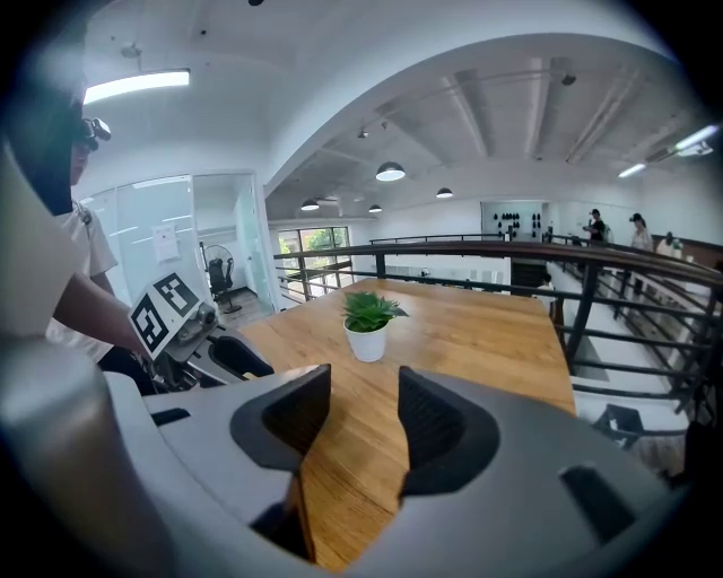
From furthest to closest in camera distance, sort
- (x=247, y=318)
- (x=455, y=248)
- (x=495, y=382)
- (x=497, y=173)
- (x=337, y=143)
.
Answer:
(x=497, y=173), (x=337, y=143), (x=247, y=318), (x=455, y=248), (x=495, y=382)

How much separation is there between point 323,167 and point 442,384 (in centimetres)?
558.8

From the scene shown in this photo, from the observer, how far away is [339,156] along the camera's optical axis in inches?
150.82

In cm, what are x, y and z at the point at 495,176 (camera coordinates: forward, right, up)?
(375.8, 384.2, 320.8)

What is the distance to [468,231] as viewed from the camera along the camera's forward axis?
4871 millimetres

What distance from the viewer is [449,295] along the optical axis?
730 millimetres

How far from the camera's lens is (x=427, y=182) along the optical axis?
4947mm

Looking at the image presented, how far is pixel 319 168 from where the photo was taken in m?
4.331

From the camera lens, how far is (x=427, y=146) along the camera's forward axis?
3529 mm

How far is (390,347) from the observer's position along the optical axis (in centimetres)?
44.5

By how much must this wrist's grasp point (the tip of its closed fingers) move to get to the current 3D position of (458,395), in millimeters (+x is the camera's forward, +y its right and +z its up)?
(-44, 49, 4)

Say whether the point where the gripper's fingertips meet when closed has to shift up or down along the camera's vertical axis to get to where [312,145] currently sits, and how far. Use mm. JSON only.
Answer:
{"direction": "up", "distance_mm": 1511}

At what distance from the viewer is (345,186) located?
17.997 feet

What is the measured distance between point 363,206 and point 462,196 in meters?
3.493

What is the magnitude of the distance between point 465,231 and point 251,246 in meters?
5.842

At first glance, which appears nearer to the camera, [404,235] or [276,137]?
[276,137]

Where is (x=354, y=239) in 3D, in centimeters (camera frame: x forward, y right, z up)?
(649.1, -38.8, 179.2)

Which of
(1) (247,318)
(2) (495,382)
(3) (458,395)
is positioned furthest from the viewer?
(1) (247,318)

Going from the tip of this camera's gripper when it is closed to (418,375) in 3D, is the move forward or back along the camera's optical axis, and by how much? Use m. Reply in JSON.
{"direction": "back", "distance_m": 0.021}

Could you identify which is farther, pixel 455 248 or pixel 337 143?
pixel 337 143

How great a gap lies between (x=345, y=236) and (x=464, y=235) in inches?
172.71

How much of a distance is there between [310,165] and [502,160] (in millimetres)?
5534

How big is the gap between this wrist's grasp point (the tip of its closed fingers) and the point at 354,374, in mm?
296

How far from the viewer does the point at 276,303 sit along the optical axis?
104.21 inches

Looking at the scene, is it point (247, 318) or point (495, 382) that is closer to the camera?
point (495, 382)

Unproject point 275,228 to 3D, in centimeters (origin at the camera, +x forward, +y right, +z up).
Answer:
(477.1, -274.2, 176.9)

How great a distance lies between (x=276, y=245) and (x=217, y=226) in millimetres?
1823
